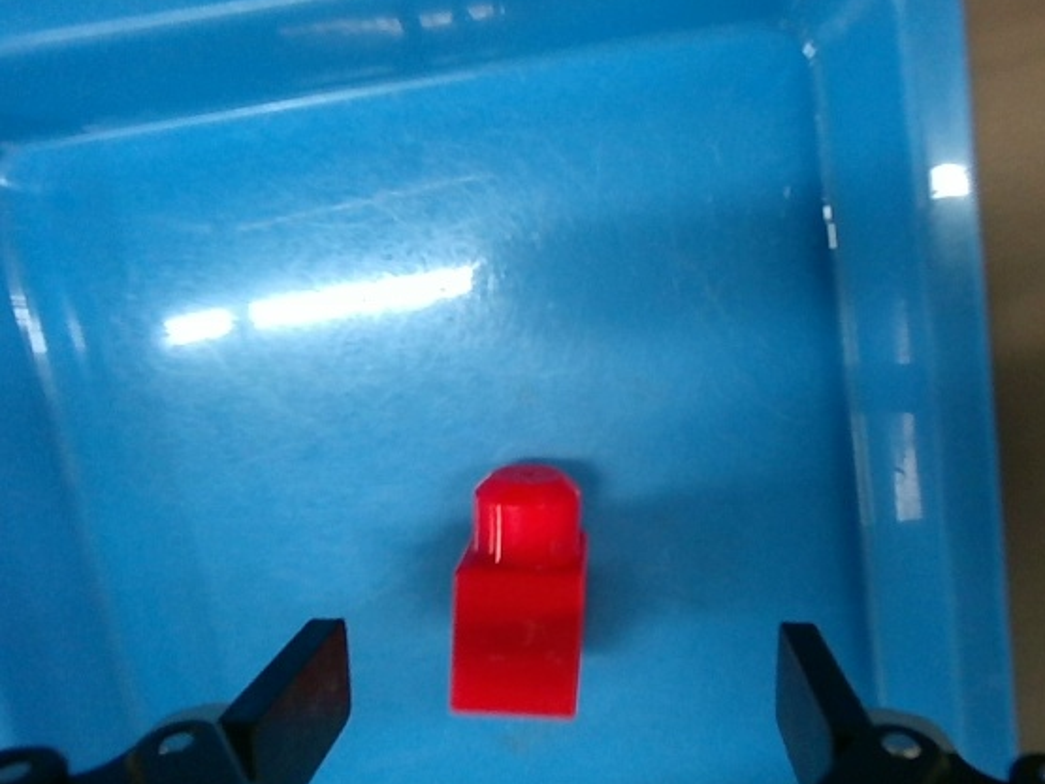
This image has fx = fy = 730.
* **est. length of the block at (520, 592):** 6.0cm
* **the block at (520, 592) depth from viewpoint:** 17.4cm
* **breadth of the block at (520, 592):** 3.1cm
